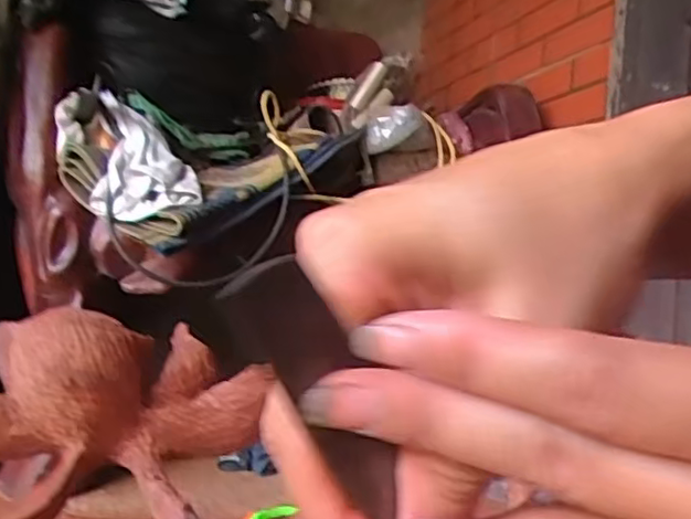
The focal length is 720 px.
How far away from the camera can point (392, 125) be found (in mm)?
1211

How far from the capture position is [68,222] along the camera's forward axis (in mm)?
1036

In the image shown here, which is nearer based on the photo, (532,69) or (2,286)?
(2,286)

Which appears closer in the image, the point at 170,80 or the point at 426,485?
the point at 426,485

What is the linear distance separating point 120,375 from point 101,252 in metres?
0.892

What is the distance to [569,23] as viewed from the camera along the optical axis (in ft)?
4.271

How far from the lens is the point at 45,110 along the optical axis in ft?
3.337

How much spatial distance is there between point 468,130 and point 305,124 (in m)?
0.338

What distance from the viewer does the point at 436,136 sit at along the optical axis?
1282mm

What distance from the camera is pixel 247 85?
1312mm

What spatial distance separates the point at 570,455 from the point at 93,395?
12.2cm

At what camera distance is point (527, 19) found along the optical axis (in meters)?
1.399

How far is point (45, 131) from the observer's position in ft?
3.339

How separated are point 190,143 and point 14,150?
0.265m

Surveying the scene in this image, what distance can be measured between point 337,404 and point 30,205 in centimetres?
98.0

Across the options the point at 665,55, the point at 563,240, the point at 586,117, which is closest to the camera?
the point at 563,240

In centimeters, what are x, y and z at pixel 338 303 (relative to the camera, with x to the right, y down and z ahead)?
(-0.2, 0.9, 15.4)

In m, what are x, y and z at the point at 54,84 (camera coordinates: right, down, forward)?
(-0.413, -0.248, 1.016)

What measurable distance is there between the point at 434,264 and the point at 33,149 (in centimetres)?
98.0

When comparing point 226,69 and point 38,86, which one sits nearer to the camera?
point 38,86

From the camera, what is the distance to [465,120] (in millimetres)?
1385

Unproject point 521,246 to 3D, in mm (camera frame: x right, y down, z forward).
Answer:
(37, -3, 150)

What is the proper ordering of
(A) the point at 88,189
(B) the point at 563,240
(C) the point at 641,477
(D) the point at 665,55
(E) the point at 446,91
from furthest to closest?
(E) the point at 446,91, (D) the point at 665,55, (A) the point at 88,189, (B) the point at 563,240, (C) the point at 641,477
